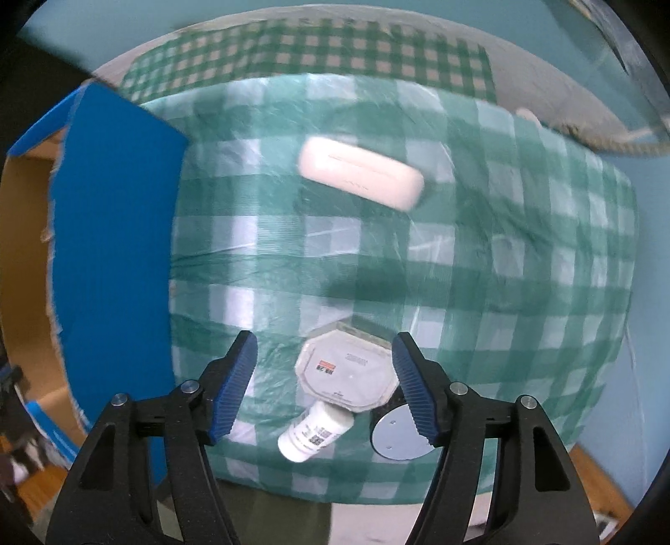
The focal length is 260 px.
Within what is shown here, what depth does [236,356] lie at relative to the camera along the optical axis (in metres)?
0.09

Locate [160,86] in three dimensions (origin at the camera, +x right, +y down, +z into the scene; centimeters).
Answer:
(-49.9, -56.2, 51.1)

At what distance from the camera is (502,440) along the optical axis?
5.8 cm

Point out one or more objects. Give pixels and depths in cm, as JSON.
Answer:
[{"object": "white oblong case", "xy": [362, 174], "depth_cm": 12.9}, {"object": "small white bottle", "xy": [314, 432], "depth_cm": 15.0}, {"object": "grey round lid", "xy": [398, 434], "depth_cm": 14.7}, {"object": "octagonal white container", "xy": [348, 371], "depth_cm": 15.4}]

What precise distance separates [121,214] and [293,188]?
0.379 feet

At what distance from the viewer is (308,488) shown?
0.19 metres

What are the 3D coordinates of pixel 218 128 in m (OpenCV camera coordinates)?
(-0.082, -0.111, 0.167)

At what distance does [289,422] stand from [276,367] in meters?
0.05

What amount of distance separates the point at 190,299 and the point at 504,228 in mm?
244

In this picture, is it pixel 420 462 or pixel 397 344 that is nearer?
pixel 397 344

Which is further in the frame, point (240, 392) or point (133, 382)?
point (133, 382)

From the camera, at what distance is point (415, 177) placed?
12.9 centimetres

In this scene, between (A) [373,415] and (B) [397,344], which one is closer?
(B) [397,344]

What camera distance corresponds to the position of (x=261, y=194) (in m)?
0.17

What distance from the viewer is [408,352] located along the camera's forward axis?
98mm

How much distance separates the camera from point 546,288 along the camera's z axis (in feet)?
0.50

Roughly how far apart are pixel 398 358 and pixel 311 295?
8.0 cm

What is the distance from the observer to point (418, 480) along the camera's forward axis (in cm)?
17.9
